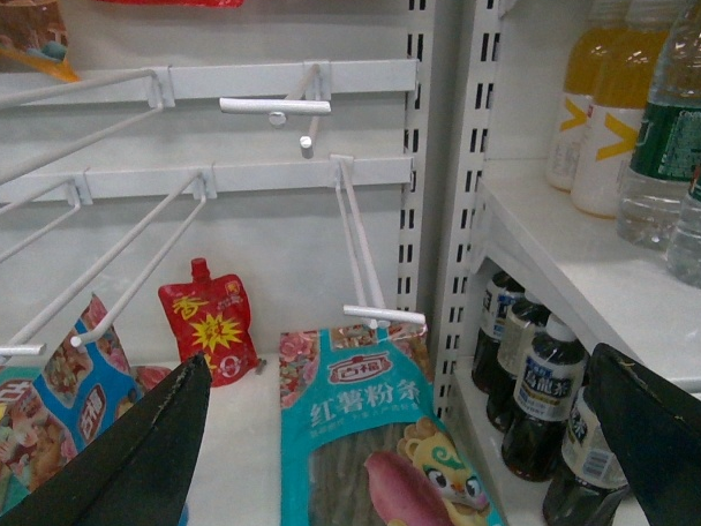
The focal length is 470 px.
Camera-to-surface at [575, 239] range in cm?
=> 40.8
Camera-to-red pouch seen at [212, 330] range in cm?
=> 56.8
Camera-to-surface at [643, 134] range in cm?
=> 36.6
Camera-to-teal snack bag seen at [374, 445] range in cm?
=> 45.2
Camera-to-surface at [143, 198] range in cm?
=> 52.2
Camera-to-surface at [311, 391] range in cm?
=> 55.1
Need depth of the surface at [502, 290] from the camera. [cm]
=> 57.1
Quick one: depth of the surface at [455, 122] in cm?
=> 54.2
